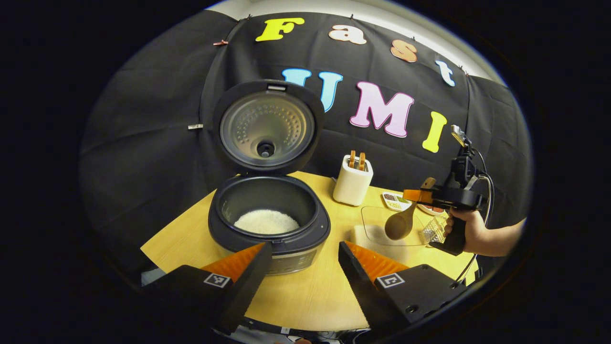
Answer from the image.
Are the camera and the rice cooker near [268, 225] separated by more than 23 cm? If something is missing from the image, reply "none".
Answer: Yes
